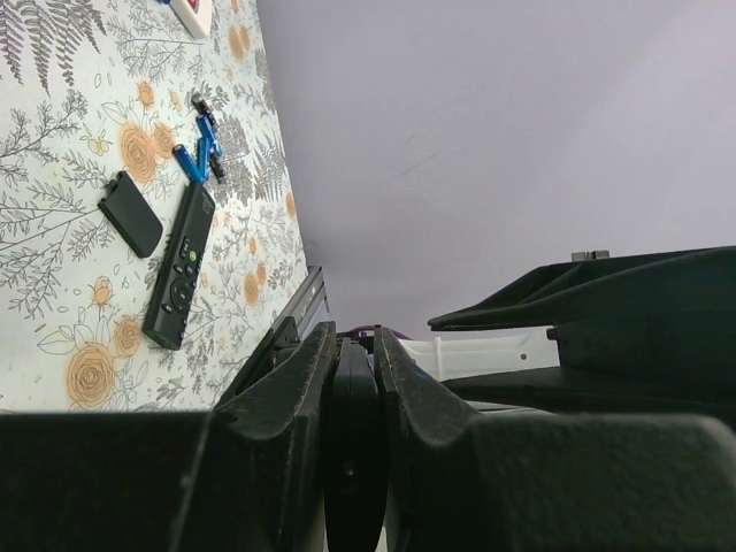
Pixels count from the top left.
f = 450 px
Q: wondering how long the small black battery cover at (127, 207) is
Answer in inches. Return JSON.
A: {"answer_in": 2.2}
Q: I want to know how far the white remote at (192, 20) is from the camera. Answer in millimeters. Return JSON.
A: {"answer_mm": 427}
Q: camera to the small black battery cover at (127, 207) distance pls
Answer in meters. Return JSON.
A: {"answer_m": 0.323}
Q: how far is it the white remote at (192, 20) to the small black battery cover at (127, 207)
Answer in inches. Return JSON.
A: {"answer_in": 8.7}
